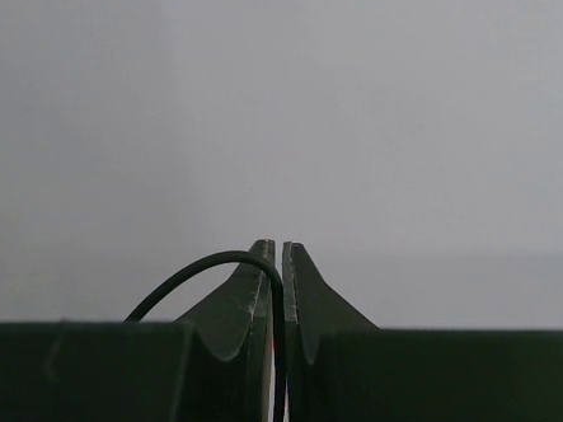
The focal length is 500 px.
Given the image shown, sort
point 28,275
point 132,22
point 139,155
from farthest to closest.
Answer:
point 28,275 → point 139,155 → point 132,22

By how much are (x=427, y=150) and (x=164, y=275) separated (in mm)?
331

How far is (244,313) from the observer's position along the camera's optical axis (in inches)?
3.52

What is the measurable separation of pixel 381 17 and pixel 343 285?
0.991ft

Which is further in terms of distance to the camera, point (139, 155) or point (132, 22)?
point (139, 155)

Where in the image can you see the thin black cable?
[188,273]

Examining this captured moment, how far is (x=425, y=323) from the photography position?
1.986 feet

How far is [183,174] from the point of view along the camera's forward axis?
0.55m

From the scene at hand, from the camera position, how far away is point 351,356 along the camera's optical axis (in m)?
0.04

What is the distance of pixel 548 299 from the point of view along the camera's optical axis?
0.60 metres

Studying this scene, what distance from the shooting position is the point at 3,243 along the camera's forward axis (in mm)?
568

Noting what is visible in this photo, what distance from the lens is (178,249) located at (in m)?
0.57

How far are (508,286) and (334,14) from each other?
37.6 cm

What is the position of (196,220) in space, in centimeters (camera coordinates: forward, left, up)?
(56.5, 9.6, -1.0)

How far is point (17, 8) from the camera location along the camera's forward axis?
49.9 cm

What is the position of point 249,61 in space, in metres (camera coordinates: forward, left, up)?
(0.519, 0.033, 0.158)

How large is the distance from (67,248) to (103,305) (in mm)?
80

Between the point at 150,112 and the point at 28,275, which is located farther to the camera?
the point at 28,275
